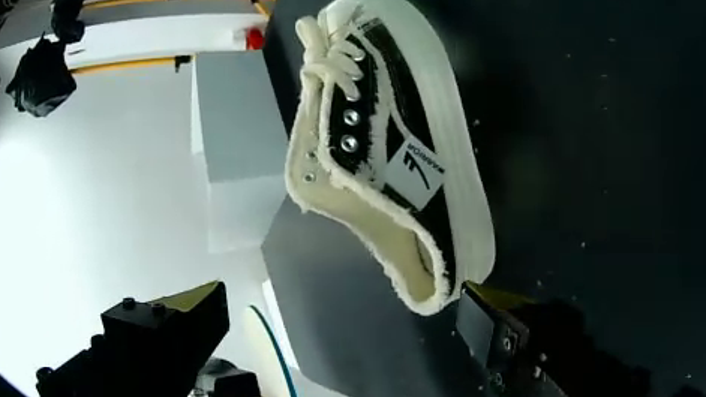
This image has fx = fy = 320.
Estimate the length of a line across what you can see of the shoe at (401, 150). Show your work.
Real size ≈ 13.6 cm
Endpoints: (285, 181), (468, 133)
Size in pixels = √((468 − 285)² + (181 − 133)²) = 189 px
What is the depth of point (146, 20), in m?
1.62
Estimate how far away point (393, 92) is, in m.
0.20
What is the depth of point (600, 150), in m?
0.12
